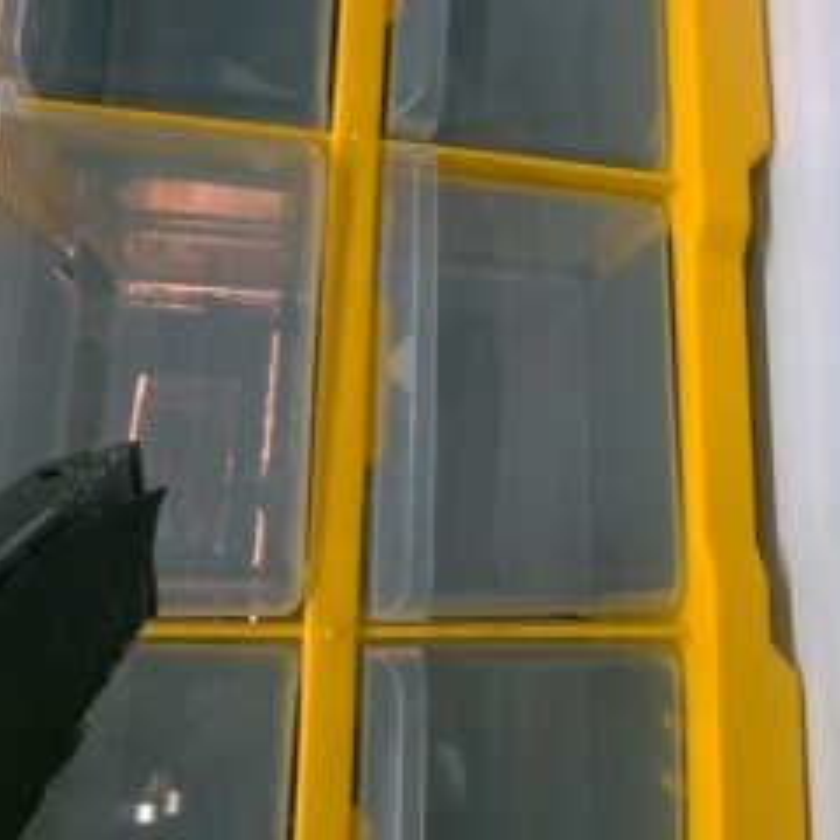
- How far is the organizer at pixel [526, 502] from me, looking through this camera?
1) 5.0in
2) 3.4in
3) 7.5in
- 3
